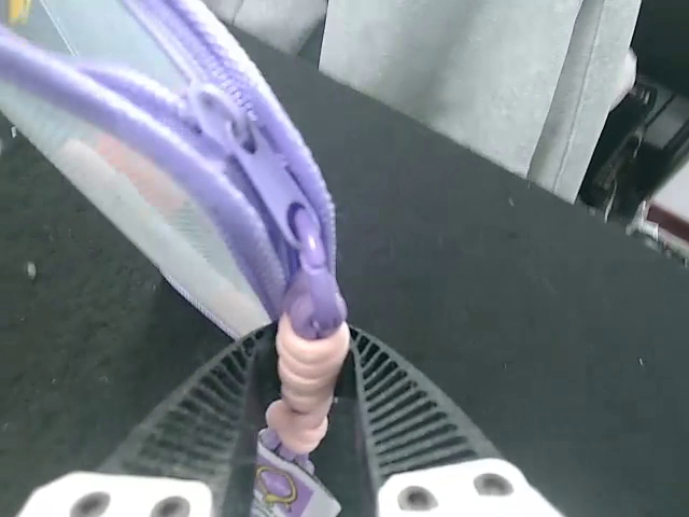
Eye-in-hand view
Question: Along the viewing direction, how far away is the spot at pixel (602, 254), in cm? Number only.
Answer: 34.6

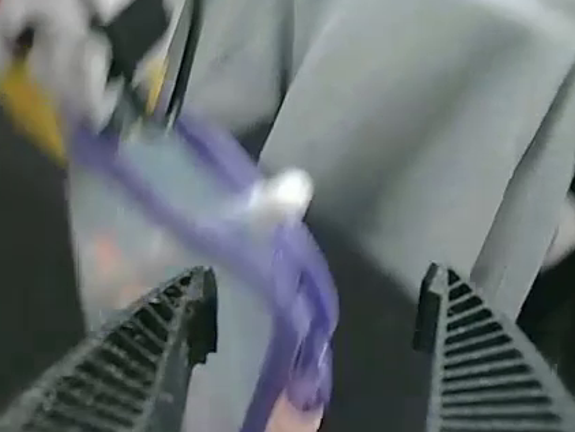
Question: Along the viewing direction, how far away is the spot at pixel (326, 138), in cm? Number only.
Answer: 64.2

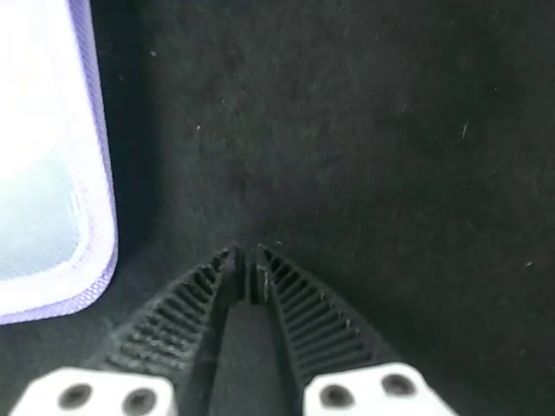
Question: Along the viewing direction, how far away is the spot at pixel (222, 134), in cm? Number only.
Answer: 14.2

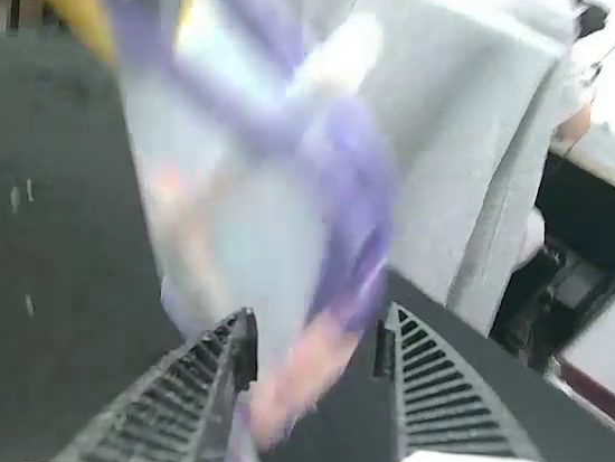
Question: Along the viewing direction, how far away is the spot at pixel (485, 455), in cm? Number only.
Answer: 8.3

